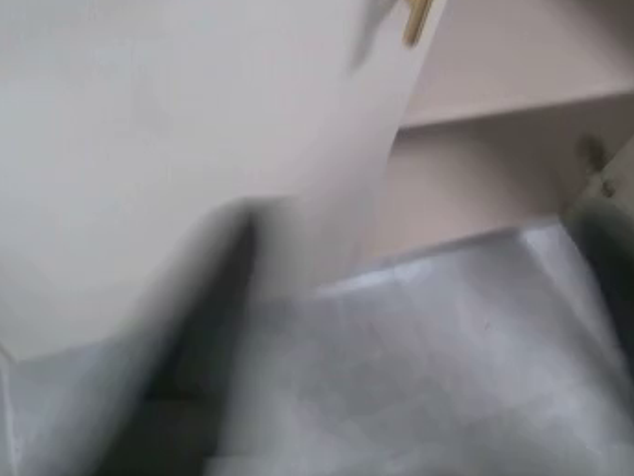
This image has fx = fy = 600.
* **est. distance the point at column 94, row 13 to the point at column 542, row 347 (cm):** 81
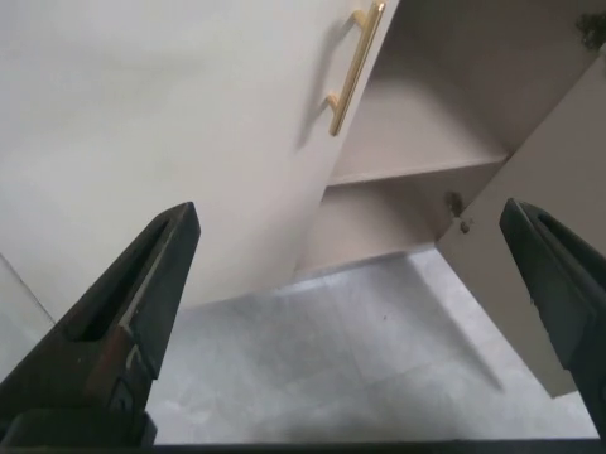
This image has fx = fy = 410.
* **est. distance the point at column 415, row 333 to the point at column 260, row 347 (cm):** 37
